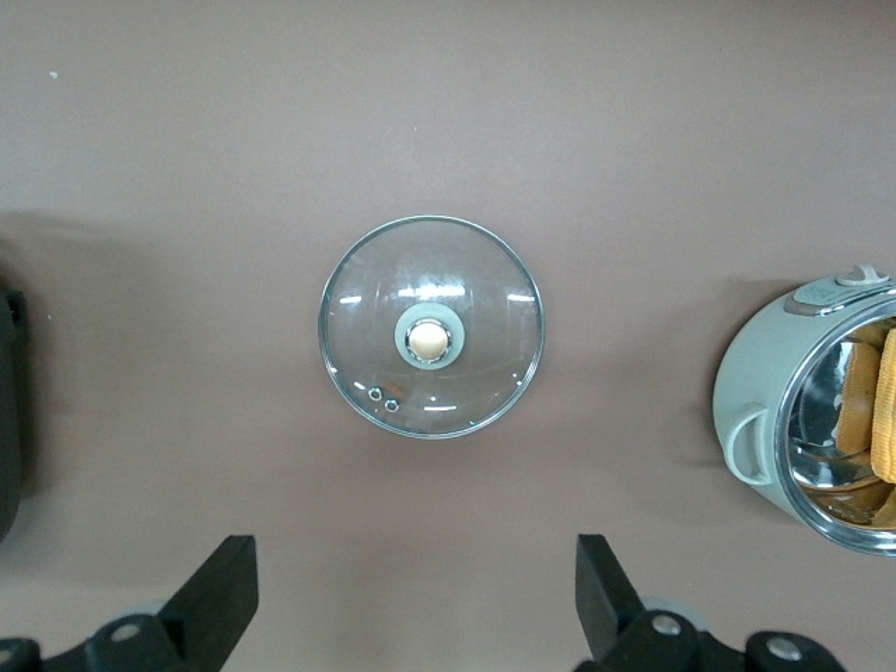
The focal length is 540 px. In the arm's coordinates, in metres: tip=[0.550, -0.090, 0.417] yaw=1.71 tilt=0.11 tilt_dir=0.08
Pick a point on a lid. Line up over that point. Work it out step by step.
Lid: pixel (430, 328)
Where the gripper would land: (444, 330)
Gap right in the picture ≈ -0.014 m
Gap up in the picture ≈ 0.003 m
Picture right, in the arm's axes = (cos(yaw), sin(yaw)) = (cos(1.71), sin(1.71)) = (-0.139, 0.990)
Picture up, in the arm's axes = (-sin(yaw), cos(yaw)) = (-0.990, -0.139)
Move = gap right × picture right + gap up × picture up = -0.014 × (-0.139, 0.990) + 0.003 × (-0.990, -0.139) = (-0.001, -0.014) m
New position = tip + move = (0.550, -0.090) + (-0.001, -0.014) = (0.549, -0.104) m
Distance to move = √((-0.001)² + (-0.014)²) = 0.014 m
Already lined up (within 0.02 m)? 0.014 < 0.02, so yes
